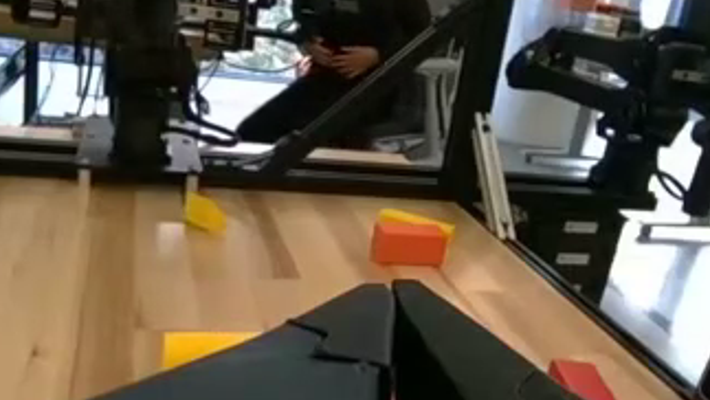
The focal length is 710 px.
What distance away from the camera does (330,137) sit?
0.781 meters

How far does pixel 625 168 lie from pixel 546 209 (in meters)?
0.126

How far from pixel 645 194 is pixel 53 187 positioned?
2.326 ft

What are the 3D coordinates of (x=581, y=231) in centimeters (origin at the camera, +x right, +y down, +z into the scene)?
(28.3, 4.0, 90.6)

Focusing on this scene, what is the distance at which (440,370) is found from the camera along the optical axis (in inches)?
2.98

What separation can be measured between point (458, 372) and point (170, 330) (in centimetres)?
42.6

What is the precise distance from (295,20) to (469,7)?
54.88 inches

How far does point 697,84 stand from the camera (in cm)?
85.2

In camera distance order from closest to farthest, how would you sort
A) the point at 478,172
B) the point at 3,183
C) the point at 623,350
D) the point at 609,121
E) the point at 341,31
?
the point at 623,350 < the point at 3,183 < the point at 478,172 < the point at 609,121 < the point at 341,31

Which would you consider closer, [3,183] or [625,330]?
[625,330]

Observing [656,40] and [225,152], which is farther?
[656,40]

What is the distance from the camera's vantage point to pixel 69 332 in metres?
0.449

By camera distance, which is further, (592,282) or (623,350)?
(592,282)

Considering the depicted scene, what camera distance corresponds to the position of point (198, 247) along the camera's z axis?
61.0 cm

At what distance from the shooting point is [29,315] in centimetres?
46.1

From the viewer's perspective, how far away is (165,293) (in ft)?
1.714

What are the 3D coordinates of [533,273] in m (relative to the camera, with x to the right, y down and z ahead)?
(0.166, 0.069, 0.676)

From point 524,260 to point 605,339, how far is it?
0.149 metres

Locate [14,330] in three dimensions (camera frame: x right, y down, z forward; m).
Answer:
(-0.216, 0.083, 0.441)

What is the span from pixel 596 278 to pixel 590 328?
36.8 centimetres

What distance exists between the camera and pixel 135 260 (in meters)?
0.565

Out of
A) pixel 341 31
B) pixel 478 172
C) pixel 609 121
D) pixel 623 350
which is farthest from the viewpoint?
pixel 341 31

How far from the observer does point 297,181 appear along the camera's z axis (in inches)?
30.99
